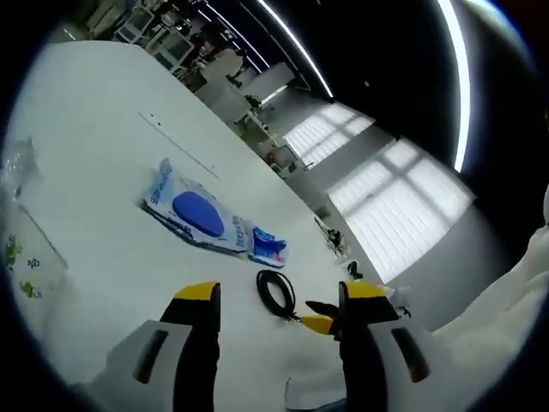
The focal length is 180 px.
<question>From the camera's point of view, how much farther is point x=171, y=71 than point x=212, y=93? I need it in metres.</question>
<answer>It's 0.29 m deeper.</answer>
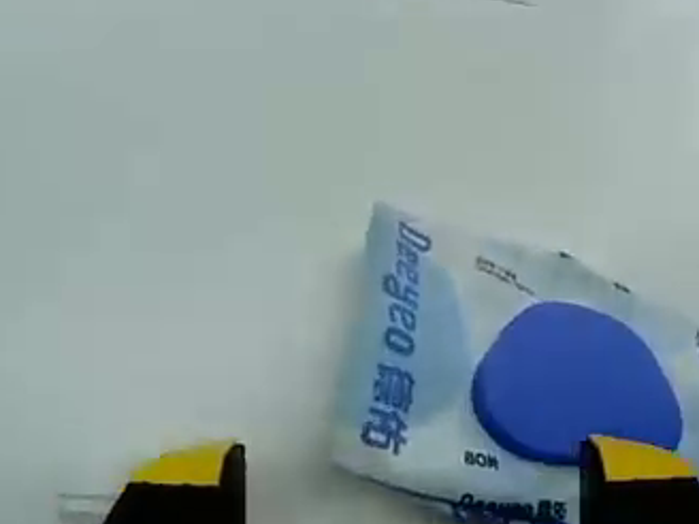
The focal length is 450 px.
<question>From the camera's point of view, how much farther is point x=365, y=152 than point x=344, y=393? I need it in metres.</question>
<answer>It's 0.09 m deeper.</answer>
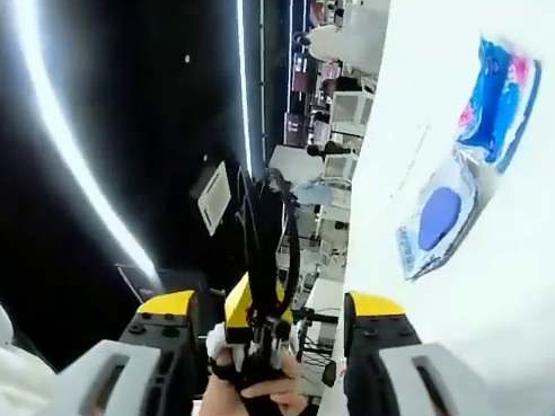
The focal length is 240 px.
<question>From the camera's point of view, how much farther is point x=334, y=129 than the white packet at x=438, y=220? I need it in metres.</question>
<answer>It's 3.14 m deeper.</answer>
